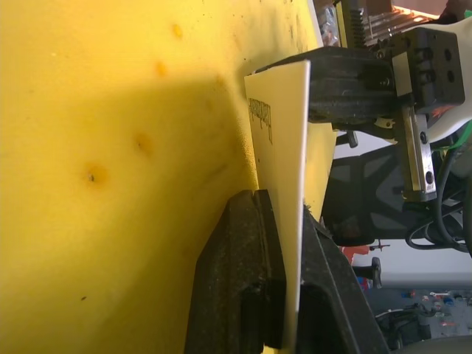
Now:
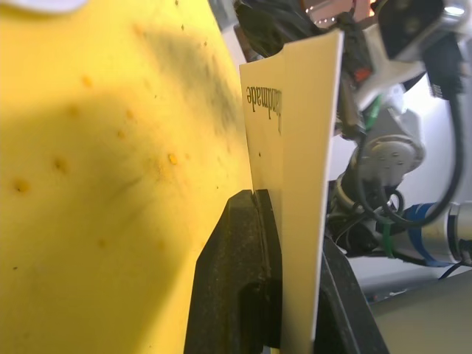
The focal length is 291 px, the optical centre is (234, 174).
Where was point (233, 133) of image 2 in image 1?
hidden
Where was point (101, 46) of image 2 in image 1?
out of view
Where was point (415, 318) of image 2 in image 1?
out of view
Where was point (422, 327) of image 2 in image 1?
out of view
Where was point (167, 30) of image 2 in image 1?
out of view
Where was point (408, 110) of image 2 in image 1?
out of view
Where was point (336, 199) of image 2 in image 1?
[416, 198]
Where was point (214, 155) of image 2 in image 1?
hidden
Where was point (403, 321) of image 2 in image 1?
out of view
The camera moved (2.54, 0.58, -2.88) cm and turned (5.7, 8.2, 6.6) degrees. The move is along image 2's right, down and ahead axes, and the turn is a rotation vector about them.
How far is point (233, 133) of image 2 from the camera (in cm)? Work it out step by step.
Same point in image 1: hidden, so can't triangulate
Estimated depth ~ 29.2 cm
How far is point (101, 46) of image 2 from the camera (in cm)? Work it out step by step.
Same point in image 1: out of view, so can't triangulate
Estimated depth ~ 13.7 cm
